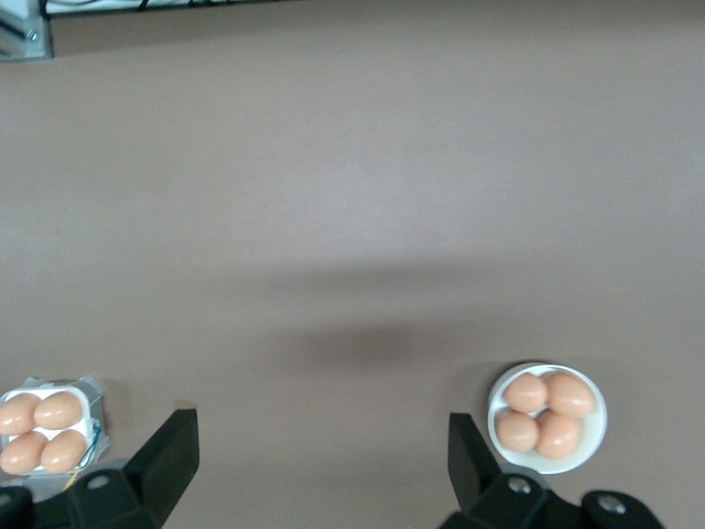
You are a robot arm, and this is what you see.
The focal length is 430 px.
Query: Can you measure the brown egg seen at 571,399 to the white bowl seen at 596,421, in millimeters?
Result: Close to 45 millimeters.
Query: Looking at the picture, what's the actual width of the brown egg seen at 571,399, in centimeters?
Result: 4.3 centimeters or so.
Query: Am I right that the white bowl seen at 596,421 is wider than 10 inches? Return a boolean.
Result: False
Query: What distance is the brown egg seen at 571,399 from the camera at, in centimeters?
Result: It's roughly 43.9 centimeters from the lens.
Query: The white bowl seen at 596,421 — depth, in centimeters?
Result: 45.0 centimeters, roughly.
